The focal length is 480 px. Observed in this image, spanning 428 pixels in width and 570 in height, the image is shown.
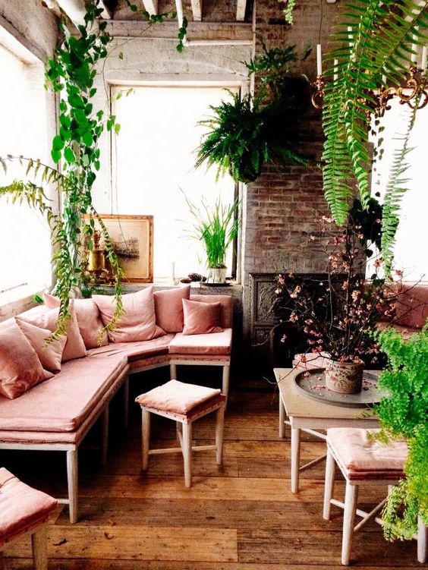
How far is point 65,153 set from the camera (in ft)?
11.6

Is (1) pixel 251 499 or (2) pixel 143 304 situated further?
(2) pixel 143 304

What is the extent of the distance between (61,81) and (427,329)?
4.22m

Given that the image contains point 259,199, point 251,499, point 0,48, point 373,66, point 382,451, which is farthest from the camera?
point 259,199

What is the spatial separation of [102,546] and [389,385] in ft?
5.58

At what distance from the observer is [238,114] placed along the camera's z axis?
4109 mm

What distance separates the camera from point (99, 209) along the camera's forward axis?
5066 mm

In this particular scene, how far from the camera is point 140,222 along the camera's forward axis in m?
4.95

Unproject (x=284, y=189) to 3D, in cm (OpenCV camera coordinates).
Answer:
(67, -91, 455)

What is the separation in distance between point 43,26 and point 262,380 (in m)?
3.82

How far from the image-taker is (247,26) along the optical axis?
4.69 meters

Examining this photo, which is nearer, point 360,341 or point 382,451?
point 382,451

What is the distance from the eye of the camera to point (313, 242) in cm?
461

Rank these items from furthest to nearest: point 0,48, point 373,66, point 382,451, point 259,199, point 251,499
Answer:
point 259,199 > point 0,48 > point 251,499 > point 382,451 > point 373,66

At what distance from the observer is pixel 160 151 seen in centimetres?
510

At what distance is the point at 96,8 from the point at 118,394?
3.33 metres

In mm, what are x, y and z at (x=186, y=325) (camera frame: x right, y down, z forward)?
(-257, 380, 4418)

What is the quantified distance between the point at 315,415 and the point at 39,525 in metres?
1.43

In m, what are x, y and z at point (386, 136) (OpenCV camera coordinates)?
(1.73, -1.49, 4.78)

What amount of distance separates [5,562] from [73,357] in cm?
163

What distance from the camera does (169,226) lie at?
5168 mm

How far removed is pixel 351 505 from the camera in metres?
2.17
